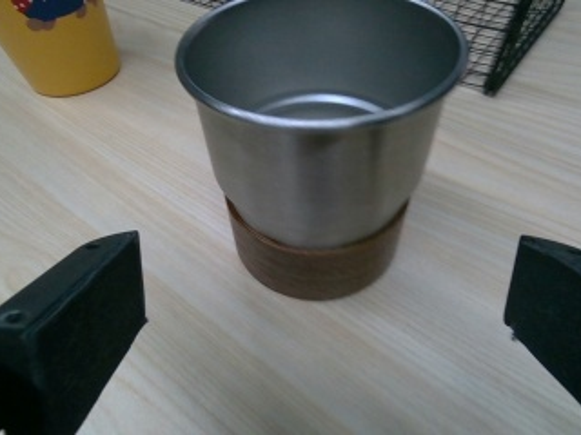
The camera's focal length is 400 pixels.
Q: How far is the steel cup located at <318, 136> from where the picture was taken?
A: Around 86 millimeters.
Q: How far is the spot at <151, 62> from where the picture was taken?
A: Around 272 millimeters.
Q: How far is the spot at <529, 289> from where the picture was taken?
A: Around 81 millimeters.
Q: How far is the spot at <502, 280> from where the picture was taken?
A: Around 152 millimeters.
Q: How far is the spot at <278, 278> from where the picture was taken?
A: Around 144 millimeters.
